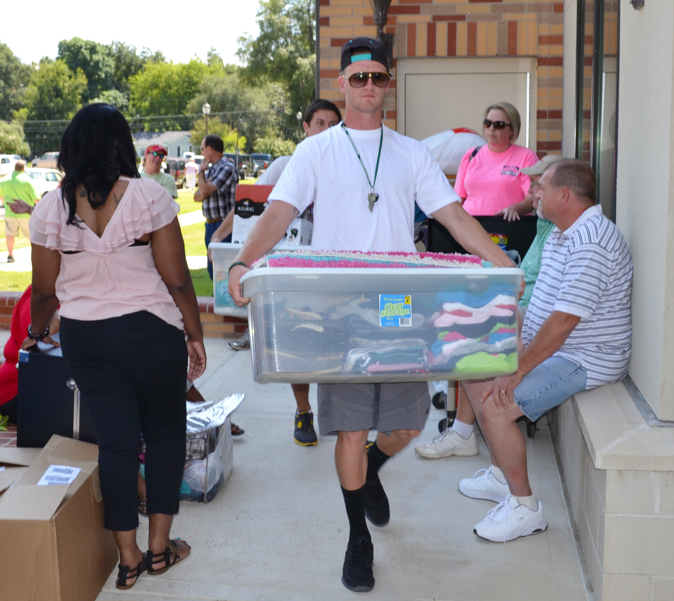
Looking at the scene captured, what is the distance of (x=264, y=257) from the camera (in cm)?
221

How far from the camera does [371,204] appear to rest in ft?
8.21

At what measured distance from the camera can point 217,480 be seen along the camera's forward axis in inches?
132

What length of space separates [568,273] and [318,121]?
2.09 m

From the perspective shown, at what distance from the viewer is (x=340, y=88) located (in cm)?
266

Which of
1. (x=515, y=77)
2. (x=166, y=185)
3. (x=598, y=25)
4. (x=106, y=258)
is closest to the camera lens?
(x=106, y=258)

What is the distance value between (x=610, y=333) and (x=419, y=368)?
1.11m

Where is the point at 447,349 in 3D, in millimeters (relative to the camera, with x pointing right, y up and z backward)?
(333, -147, -2104)

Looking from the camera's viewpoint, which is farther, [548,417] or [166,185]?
[166,185]

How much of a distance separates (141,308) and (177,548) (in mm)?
1033

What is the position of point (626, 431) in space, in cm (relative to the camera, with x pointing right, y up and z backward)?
(99, -45, -239)

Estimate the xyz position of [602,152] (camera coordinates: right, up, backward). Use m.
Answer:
(1.57, 0.88, -4.12)

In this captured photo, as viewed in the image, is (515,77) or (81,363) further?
(515,77)

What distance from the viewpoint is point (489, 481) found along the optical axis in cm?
334

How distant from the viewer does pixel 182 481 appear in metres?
3.05

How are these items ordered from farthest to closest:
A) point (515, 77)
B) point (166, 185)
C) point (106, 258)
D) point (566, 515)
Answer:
point (166, 185)
point (515, 77)
point (566, 515)
point (106, 258)

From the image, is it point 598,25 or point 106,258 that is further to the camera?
point 598,25

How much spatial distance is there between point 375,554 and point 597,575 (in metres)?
0.86

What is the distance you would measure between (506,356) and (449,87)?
4.64 metres

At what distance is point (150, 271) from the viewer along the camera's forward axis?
248 centimetres

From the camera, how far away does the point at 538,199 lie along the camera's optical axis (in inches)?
128

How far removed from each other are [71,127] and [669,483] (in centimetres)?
232

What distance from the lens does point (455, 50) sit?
6004 millimetres
